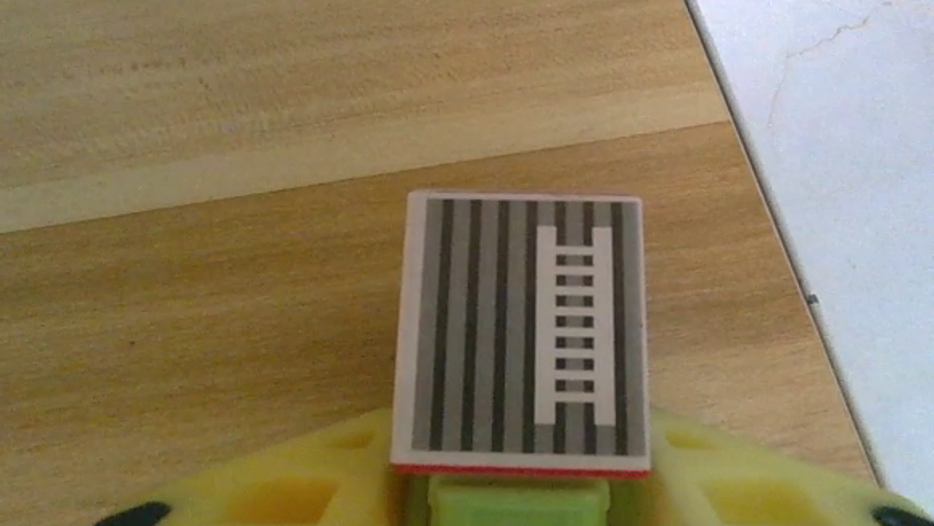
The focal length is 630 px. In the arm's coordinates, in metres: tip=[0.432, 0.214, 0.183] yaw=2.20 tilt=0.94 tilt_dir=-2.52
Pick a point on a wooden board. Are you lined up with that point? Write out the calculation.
Wooden board: pixel (241, 309)
Going straight down, the gripper lands at: (520, 438)
Gap right in the picture ≈ -0.044 m
Gap up in the picture ≈ 0.019 m
Picture right, in the arm's axes = (cos(yaw), sin(yaw)) = (cos(2.20), sin(2.20)) = (-0.589, 0.808)
Picture up, in the arm's axes = (-sin(yaw), cos(yaw)) = (-0.808, -0.589)
Move = gap right · picture right + gap up · picture up = -0.044 · (-0.589, 0.808) + 0.019 · (-0.808, -0.589) = (0.011, -0.047) m
Target = tip + move = (0.432, 0.214) + (0.011, -0.047) = (0.443, 0.167) m
Distance to move = √(0.011² + (-0.047)²) = 0.048 m
Lined up (within 0.02 m)? 0.048 ≥ 0.02, so no
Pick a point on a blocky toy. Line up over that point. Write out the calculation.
Blocky toy: pixel (523, 325)
Going straight down, the gripper lands at: (520, 438)
Gap right in the picture ≈ -0.001 m
Gap up in the picture ≈ 0.008 m
Picture right, in the arm's axes = (cos(yaw), sin(yaw)) = (cos(2.20), sin(2.20)) = (-0.589, 0.808)
Picture up, in the arm's axes = (-sin(yaw), cos(yaw)) = (-0.808, -0.589)
Move = gap right · picture right + gap up · picture up = -0.001 · (-0.589, 0.808) + 0.008 · (-0.808, -0.589) = (-0.006, -0.006) m
Target = tip + move = (0.432, 0.214) + (-0.006, -0.006) = (0.426, 0.208) m
Distance to move = √((-0.006)² + (-0.006)²) = 0.008 m
Lined up already (within 0.02 m)? 0.008 < 0.02, so yes
